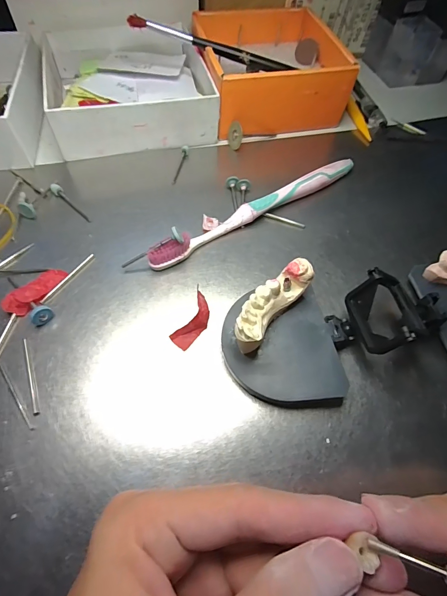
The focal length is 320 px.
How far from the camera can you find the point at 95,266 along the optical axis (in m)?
0.209

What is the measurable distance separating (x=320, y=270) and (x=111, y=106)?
19.6cm

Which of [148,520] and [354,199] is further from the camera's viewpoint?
[354,199]

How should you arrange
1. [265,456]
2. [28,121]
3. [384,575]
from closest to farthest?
[384,575]
[265,456]
[28,121]

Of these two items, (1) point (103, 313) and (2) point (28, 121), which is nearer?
(1) point (103, 313)

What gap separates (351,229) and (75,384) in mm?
210

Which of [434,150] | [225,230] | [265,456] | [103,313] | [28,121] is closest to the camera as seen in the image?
[265,456]

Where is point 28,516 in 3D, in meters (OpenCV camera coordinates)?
(-0.087, 0.098, 0.143)

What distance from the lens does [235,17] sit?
30.6cm

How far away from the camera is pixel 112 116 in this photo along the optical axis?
24.7cm

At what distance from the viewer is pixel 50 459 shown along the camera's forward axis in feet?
0.504

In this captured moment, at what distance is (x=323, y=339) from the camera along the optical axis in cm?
17.8

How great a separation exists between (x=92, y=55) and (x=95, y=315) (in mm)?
281

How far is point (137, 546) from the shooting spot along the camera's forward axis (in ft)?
0.315

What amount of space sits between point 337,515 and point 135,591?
0.063m

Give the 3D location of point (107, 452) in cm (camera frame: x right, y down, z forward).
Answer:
(-5.6, 7.5, 15.6)

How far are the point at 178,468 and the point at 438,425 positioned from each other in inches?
5.41

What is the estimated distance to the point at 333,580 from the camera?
92 millimetres

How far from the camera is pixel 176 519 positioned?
4.04 inches

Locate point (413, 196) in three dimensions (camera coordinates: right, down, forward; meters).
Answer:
(0.154, -0.082, 0.264)

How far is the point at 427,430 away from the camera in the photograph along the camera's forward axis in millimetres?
172

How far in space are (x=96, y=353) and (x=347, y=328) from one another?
14.2cm

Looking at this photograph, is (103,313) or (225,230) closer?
(103,313)
